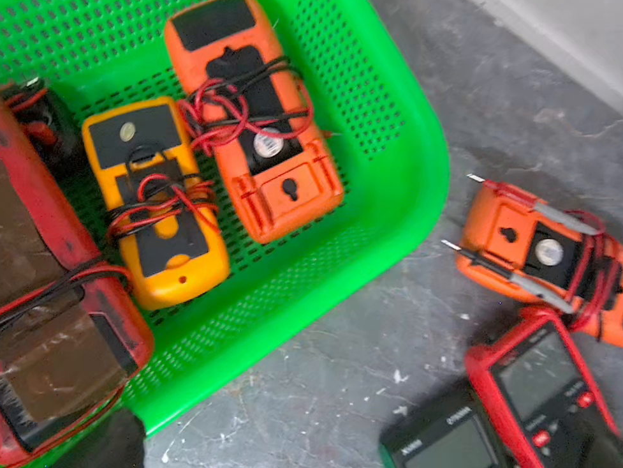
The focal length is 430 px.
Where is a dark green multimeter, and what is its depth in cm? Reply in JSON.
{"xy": [441, 451], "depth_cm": 32.0}
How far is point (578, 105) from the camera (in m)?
0.441
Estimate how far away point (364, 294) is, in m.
0.357
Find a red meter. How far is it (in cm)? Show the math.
Location: (530, 377)
Edge pixels: (500, 439), (598, 387)
Span in the image = √((598 - 500)² + (439 - 387)²) = 111 px
Actual span ≈ 8.5 cm
Distance from the camera = focal length × actual span / span in the image = 430 × 8.5 / 111 = 32.9 cm
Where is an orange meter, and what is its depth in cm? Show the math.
Location: (246, 108)
Edge pixels: (193, 142), (304, 90)
Span in the image = √((304 - 193)² + (142 - 90)²) = 123 px
Actual span ≈ 8.8 cm
Distance from the camera = focal length × actual span / span in the image = 430 × 8.8 / 123 = 30.8 cm
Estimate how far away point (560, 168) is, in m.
0.422
